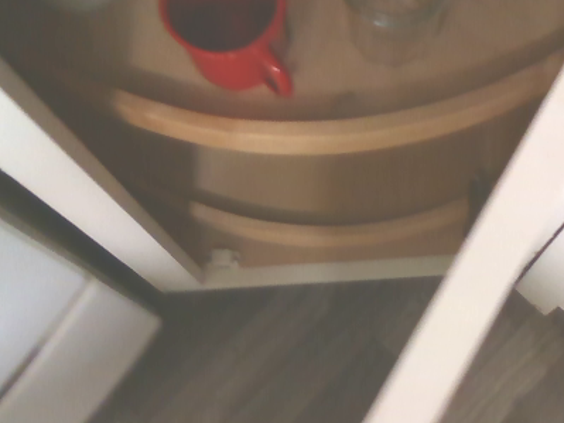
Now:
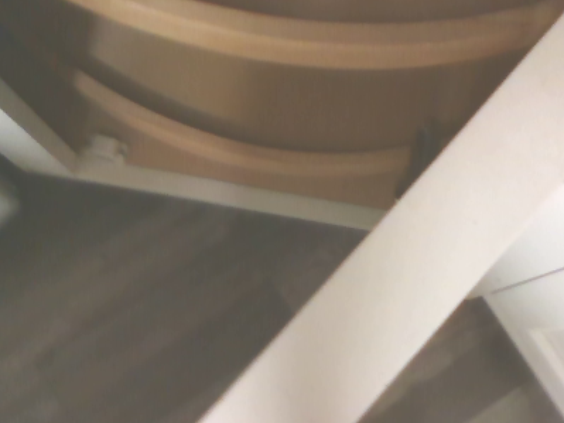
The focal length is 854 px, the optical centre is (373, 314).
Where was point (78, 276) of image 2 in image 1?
[218, 371]
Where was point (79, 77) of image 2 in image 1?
[194, 206]
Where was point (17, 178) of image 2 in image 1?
[155, 302]
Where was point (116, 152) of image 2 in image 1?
[231, 259]
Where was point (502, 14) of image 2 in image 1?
[520, 72]
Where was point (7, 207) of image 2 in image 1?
[155, 325]
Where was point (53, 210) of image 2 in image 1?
[186, 321]
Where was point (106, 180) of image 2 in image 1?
[228, 284]
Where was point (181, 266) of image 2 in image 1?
[299, 343]
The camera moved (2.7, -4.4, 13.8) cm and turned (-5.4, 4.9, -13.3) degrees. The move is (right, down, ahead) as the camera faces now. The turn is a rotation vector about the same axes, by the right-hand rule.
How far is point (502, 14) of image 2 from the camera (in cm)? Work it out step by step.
In image 1: (520, 72)
Lens distortion: small
With the camera's turn undone = (520, 72) rotated by (5.4, -4.9, 13.3) degrees = (511, 20)
Shift in x = 511 − 502 = 9 px, too small to triangulate
Estimated depth ≈ 49.8 cm
